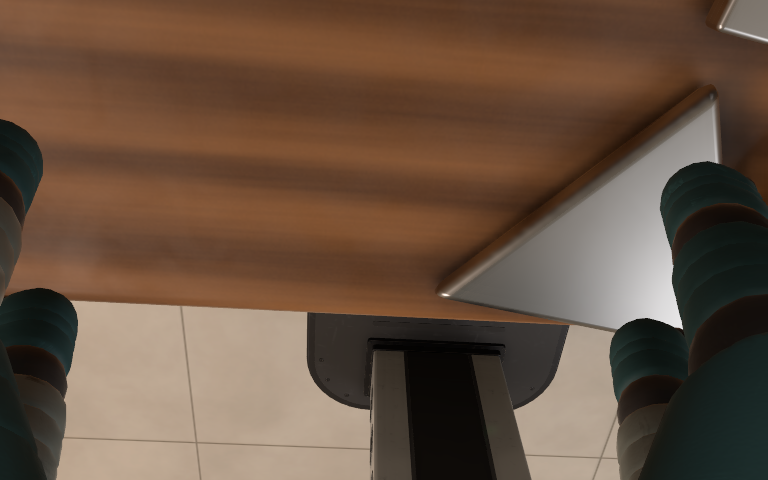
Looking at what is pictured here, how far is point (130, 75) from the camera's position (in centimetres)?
27.7

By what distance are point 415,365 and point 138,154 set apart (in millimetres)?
765

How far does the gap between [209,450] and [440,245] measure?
138.2cm

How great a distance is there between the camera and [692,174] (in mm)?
115

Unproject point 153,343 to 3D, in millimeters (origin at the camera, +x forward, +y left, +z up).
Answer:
(1352, 499, -224)

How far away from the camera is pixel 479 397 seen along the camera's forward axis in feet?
3.114

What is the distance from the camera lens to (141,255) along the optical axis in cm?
32.5

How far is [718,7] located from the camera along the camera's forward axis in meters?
0.254

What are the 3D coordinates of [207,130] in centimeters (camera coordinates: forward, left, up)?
(29.1, 8.2, 5.1)

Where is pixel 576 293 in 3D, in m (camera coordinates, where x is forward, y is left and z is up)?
(0.323, -0.100, -0.028)

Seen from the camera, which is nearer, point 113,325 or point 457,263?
point 457,263

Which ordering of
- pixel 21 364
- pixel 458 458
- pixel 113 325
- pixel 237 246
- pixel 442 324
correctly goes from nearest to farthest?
pixel 21 364 < pixel 237 246 < pixel 458 458 < pixel 442 324 < pixel 113 325

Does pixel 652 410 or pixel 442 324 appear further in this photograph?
pixel 442 324

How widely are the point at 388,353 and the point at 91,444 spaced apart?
0.916m

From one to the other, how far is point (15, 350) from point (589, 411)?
152.2 centimetres

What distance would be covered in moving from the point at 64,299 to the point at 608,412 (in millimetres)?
1528

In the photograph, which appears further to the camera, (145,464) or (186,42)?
(145,464)

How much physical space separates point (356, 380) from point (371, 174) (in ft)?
2.727

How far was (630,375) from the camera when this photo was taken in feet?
0.410

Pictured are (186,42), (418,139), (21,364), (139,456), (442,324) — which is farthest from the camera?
(139,456)

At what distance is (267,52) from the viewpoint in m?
0.273

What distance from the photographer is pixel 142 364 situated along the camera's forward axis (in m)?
1.381

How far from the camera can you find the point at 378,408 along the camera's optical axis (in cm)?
91.6
